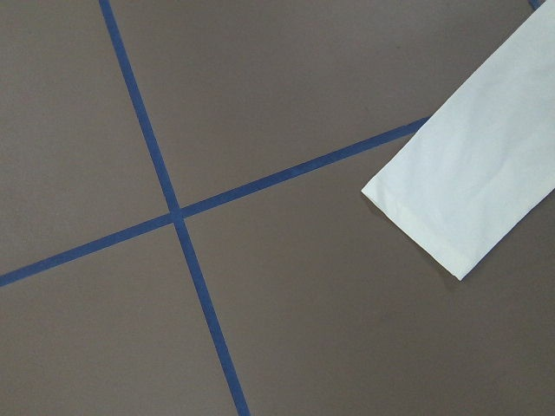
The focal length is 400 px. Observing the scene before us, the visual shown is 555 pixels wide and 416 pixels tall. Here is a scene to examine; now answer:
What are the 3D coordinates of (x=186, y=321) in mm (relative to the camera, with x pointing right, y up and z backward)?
(-83, -102, -367)

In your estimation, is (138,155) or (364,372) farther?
(138,155)

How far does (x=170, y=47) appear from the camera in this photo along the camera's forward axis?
399 mm

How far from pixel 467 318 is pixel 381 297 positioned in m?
0.08

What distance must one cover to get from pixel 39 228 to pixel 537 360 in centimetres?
46.8

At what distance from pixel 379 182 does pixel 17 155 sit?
0.35 metres

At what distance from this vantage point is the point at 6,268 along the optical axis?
1.242ft

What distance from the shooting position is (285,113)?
1.271ft

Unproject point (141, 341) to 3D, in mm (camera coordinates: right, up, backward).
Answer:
(-124, -120, -367)

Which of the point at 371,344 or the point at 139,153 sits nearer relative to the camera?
the point at 371,344

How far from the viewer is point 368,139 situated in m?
0.38

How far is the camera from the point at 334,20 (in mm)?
398

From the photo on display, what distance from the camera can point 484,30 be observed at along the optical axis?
39.3cm

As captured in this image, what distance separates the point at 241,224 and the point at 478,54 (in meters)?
0.28

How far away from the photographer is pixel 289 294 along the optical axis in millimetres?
368

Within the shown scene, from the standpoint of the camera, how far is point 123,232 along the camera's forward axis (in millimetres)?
380

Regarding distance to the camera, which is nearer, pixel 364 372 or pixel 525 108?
pixel 364 372

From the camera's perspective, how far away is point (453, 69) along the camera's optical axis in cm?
38.9

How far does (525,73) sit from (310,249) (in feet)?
0.87

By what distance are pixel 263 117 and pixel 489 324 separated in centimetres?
28.0

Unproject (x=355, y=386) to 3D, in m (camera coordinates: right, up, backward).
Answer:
(0.069, -0.154, -0.354)
